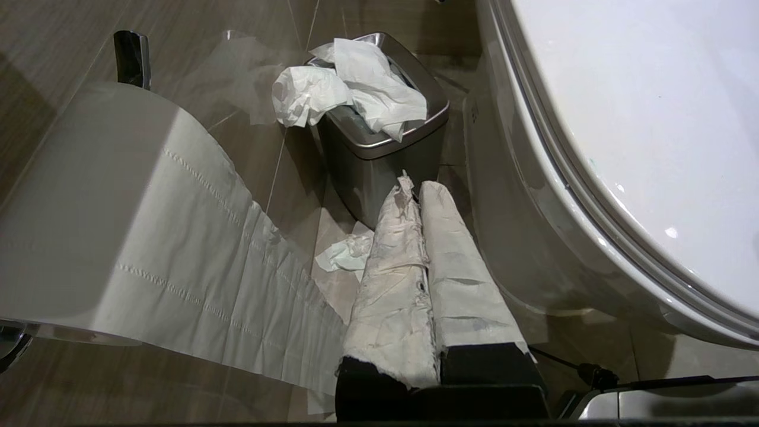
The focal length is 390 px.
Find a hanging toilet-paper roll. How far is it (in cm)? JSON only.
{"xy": [119, 225], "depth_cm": 14.7}
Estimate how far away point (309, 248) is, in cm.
76.8
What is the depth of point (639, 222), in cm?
31.1
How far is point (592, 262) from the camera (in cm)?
36.6
